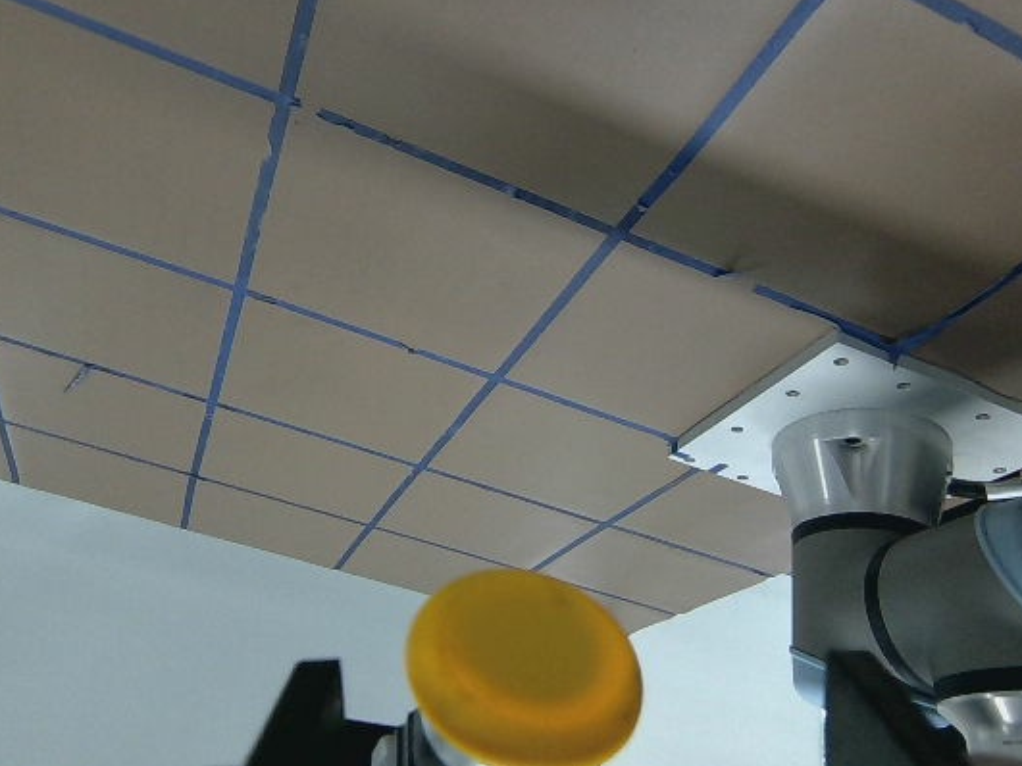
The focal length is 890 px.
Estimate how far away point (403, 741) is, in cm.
23.7
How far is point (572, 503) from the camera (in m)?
1.019
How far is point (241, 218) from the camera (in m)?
0.673
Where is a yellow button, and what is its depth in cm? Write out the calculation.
Position in the image: (524, 676)
Edges: (409, 643), (639, 701)
Size in the image = sqrt((639 - 409)^2 + (701 - 643)^2) = 237 px
Real size: about 5.3 cm
Distance from the camera = focal length * real size / size in the image = 890 * 5.3 / 237 = 19.9 cm
